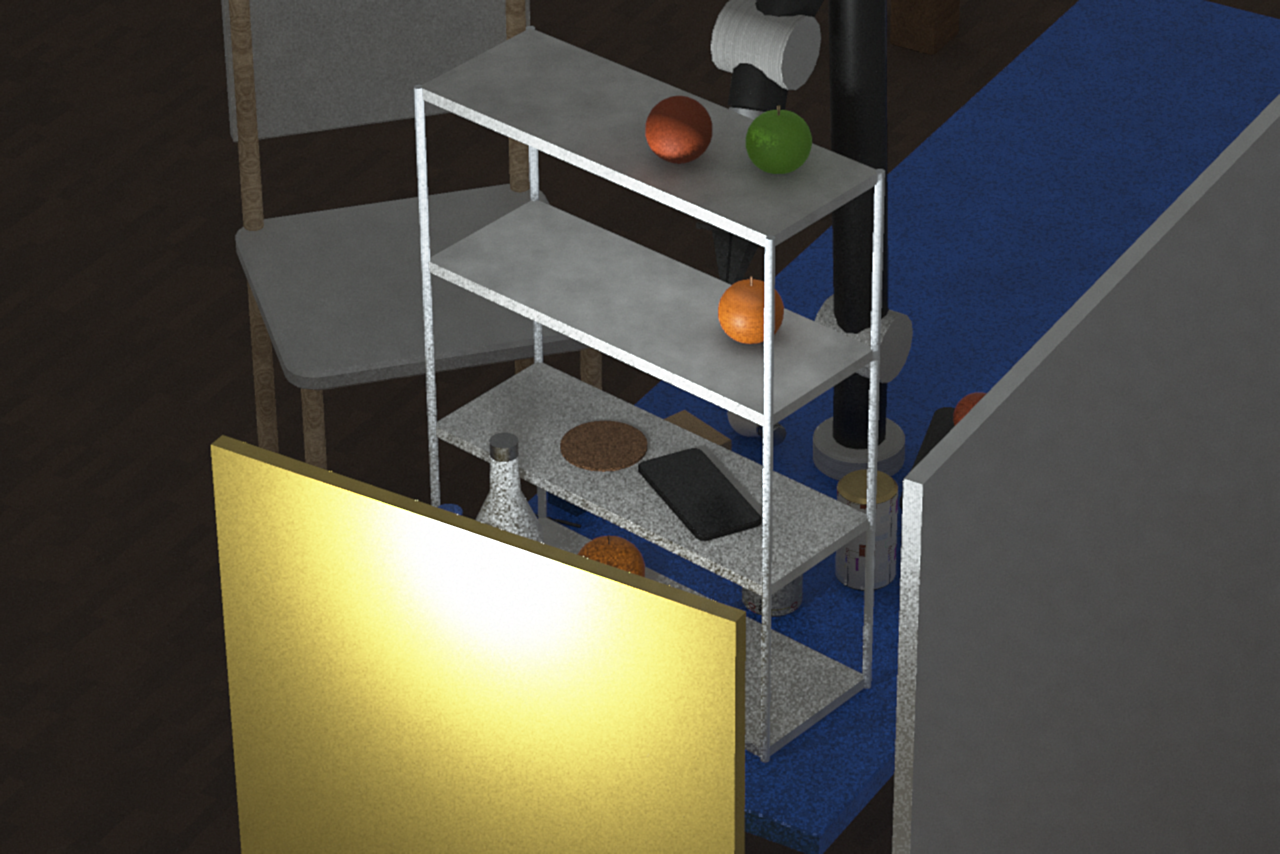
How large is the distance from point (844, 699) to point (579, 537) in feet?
1.33

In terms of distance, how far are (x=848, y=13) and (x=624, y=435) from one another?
1.664ft

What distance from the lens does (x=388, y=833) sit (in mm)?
4357

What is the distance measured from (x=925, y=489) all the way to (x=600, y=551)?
66.6 centimetres

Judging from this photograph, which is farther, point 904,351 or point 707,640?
point 904,351

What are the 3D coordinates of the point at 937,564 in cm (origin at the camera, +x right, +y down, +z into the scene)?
(28.6, 13.2, 408.6)

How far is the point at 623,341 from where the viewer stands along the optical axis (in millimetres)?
4306

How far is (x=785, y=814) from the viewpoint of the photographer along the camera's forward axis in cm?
433.8

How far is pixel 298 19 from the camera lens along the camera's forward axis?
573.3 cm

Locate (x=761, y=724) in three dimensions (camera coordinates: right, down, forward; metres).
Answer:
(0.125, 0.307, 4.388)

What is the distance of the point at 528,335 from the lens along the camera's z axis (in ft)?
18.50

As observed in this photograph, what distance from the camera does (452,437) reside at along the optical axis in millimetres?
4541

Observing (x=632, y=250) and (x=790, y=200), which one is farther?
(x=632, y=250)

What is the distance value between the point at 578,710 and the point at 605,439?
0.48m

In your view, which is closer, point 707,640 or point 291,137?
point 707,640

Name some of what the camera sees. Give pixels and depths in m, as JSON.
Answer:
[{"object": "coaster", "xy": [603, 446], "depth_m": 4.510}, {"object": "can", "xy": [884, 531], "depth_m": 4.626}]

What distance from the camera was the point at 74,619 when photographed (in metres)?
5.89

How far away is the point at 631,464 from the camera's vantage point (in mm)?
4484
